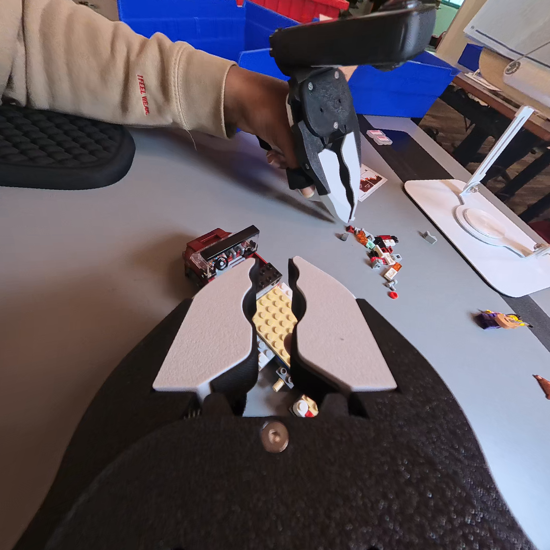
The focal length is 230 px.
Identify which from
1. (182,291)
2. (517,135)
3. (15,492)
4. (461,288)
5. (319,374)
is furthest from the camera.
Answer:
(517,135)

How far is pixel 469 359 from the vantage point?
22.3cm

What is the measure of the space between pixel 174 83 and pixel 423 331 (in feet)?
1.147

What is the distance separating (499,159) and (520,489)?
226.5cm

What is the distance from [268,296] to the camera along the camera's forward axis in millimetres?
193

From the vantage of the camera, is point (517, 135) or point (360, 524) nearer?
point (360, 524)

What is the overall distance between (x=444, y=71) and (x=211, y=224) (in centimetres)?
62.8

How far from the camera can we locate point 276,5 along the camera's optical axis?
55.1cm

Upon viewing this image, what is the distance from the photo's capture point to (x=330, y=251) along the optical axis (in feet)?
0.874

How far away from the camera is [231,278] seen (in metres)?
0.108

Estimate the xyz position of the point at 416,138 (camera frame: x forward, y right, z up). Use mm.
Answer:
(514, 315, 305)

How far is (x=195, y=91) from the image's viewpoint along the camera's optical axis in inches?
9.19

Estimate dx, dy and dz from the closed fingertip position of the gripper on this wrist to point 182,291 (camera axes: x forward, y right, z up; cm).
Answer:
(5.8, -8.1, -2.3)

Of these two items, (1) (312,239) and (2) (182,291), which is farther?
(1) (312,239)

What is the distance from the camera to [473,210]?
0.359m

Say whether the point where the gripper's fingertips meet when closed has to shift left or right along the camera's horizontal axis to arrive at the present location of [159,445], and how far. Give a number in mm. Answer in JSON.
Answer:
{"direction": "left", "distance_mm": 24}

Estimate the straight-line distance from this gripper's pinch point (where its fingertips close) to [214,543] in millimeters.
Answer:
119

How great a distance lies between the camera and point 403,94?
0.515m

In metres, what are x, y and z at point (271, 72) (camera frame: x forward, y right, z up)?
(0.335, -0.004, 0.294)

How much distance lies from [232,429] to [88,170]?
0.293 metres

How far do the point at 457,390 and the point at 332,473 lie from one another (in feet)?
0.743

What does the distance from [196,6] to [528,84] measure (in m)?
0.501

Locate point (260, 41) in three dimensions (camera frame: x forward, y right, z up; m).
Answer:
(0.484, -0.031, 0.490)

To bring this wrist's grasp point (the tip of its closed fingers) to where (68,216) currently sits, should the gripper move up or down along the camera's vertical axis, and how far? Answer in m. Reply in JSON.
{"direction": "up", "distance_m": 0.048}

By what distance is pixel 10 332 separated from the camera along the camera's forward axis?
0.159m

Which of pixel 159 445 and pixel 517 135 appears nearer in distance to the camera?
pixel 159 445

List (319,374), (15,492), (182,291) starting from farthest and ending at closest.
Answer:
(182,291), (15,492), (319,374)
